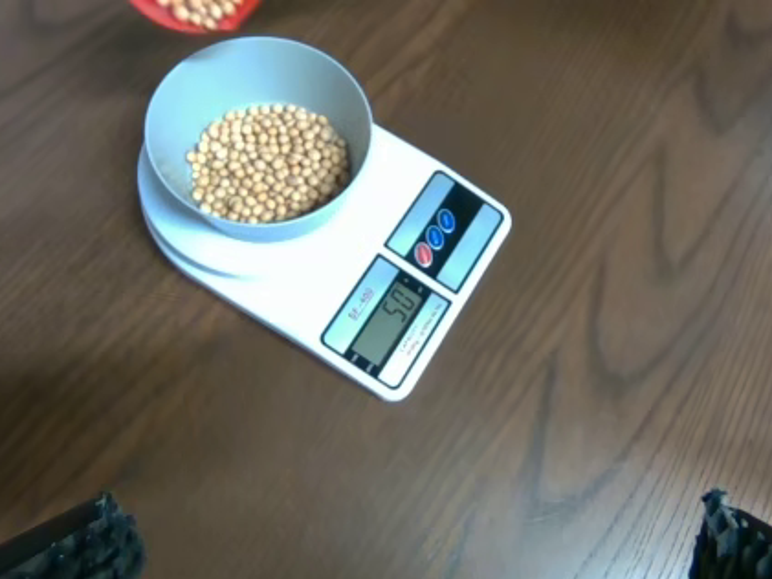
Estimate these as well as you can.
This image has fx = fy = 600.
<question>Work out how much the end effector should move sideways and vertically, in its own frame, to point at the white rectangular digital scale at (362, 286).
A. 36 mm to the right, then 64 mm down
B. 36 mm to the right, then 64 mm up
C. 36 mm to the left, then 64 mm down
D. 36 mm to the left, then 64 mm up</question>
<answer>C</answer>
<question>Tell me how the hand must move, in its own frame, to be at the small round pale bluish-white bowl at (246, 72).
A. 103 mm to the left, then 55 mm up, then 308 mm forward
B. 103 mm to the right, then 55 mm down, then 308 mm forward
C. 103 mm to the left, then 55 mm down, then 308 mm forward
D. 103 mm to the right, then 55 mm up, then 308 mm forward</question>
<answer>A</answer>
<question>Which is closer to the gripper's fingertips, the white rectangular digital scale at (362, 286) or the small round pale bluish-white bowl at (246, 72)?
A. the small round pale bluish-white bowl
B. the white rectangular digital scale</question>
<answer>B</answer>
